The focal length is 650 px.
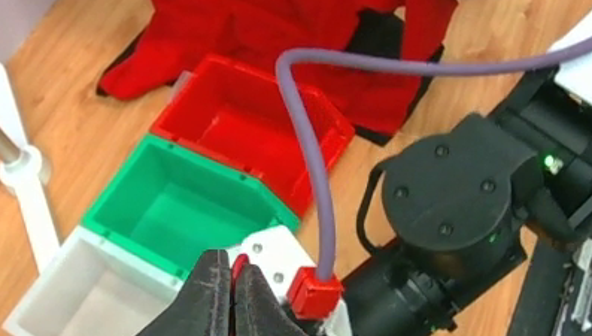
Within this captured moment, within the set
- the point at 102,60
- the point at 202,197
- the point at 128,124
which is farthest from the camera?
the point at 102,60

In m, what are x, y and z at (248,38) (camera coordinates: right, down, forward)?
(-0.060, -0.156, 0.784)

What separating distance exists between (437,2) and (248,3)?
265mm

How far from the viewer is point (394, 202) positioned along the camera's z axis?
12.06 inches

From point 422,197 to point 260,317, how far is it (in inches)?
8.30

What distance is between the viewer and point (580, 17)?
30.98 inches

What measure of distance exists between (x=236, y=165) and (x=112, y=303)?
196 mm

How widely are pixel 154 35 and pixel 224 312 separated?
2.473ft

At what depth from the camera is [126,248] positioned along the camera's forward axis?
23.54 inches

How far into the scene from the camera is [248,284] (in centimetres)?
12.1

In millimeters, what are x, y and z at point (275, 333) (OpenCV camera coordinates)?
(-3, 25, 96)

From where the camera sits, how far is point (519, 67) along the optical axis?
376mm

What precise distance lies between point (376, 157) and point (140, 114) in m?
0.29

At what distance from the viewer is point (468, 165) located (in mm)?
303

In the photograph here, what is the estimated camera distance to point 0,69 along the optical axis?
821mm

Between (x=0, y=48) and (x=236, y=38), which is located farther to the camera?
(x=0, y=48)

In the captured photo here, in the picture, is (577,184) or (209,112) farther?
(209,112)

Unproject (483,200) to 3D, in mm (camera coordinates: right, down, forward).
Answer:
(83, 15, 295)

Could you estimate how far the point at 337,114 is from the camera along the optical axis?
2.252 feet

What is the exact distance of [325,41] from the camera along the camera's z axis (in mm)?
678

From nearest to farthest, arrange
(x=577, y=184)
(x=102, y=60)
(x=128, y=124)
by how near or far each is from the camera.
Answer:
(x=577, y=184) < (x=128, y=124) < (x=102, y=60)

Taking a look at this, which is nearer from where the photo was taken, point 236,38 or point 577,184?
point 577,184

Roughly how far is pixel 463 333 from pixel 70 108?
0.54 meters
